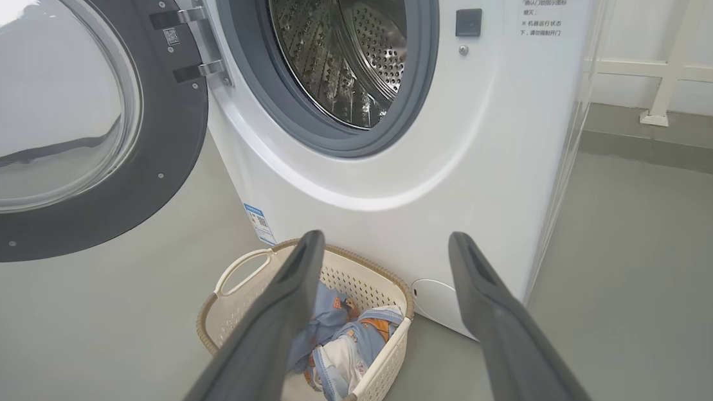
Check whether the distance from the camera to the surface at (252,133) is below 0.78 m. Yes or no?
Yes
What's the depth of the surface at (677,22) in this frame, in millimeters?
Around 788 mm
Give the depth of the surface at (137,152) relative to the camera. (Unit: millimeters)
Around 486 mm
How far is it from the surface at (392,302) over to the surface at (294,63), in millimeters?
Around 444 mm
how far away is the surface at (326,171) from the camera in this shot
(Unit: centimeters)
Around 50.7 cm
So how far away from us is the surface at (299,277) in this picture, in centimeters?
Around 8.6 cm
